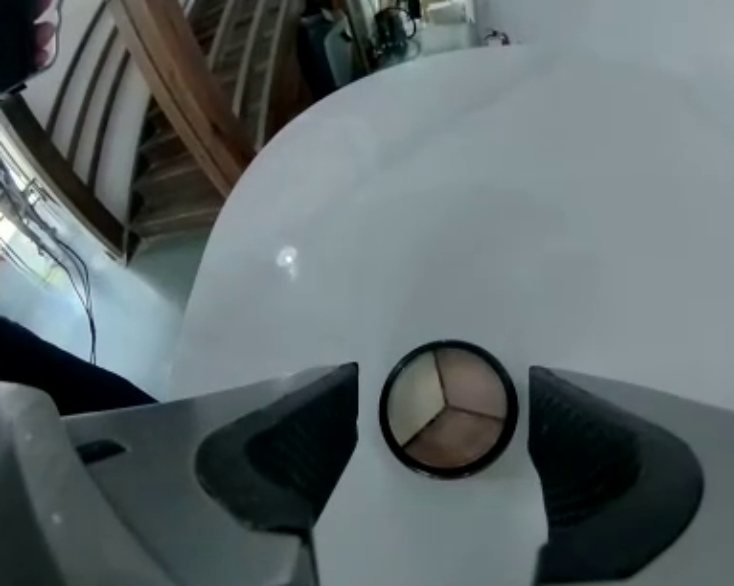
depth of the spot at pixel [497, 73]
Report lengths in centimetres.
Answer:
approx. 25.0cm
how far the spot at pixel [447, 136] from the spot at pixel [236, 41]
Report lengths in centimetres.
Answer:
approx. 149.7cm
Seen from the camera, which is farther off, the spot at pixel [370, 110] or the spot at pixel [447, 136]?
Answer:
the spot at pixel [370, 110]
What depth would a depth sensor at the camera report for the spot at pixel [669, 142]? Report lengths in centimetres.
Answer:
approx. 12.9cm
